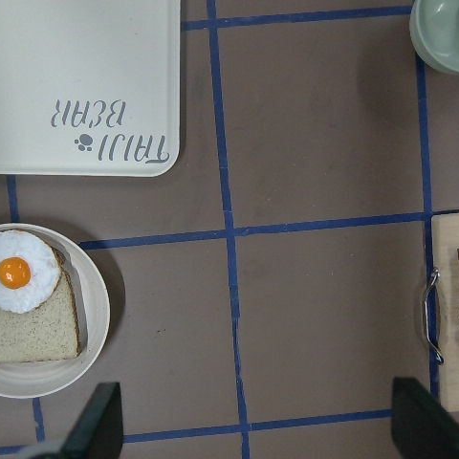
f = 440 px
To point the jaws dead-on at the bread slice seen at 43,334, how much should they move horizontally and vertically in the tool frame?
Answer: Left: 21.4 cm / down: 9.9 cm.
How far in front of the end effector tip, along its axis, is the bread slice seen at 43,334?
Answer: 33.5 cm.
